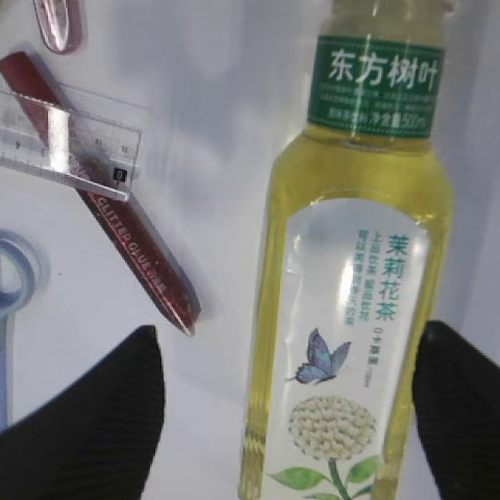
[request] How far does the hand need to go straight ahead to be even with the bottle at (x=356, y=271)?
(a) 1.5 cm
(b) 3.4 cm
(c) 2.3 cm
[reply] (b)
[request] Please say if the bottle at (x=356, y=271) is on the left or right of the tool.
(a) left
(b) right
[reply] (b)
